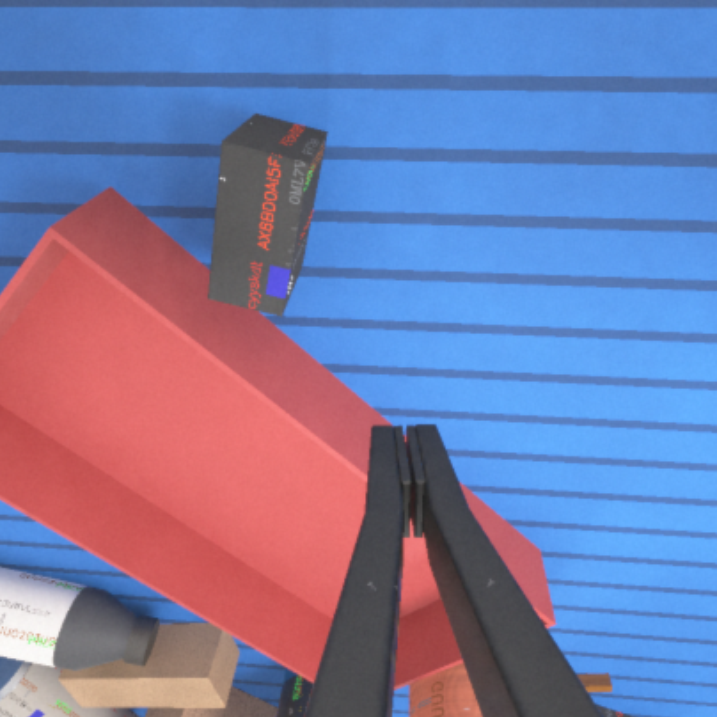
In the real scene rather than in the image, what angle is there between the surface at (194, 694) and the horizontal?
0 deg
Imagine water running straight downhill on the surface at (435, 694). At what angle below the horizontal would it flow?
90 deg
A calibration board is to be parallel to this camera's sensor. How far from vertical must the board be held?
55 deg
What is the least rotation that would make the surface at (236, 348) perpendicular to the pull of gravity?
90 deg
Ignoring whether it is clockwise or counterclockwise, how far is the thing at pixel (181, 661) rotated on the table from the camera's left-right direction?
10 deg
